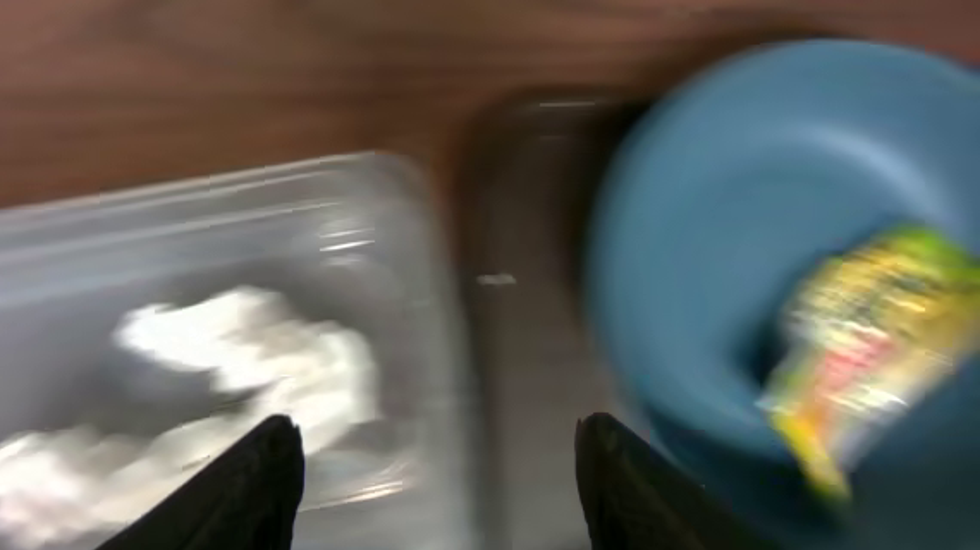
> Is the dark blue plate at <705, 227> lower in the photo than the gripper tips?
No.
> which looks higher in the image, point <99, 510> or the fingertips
In the image, the fingertips appear higher than point <99, 510>.
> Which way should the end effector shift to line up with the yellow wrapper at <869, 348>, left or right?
The answer is right.
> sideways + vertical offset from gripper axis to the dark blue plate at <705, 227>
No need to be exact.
Shift 0.13 m to the right and 0.04 m down.
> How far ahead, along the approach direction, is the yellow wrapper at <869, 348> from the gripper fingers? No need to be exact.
The yellow wrapper at <869, 348> is 0.12 m ahead.
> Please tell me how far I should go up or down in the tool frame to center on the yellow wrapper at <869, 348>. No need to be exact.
The up/down move of the end effector in its own frame that lines it up with the yellow wrapper at <869, 348> is 0.07 m down.
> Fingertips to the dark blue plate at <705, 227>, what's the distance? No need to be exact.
Roughly 0.21 m.
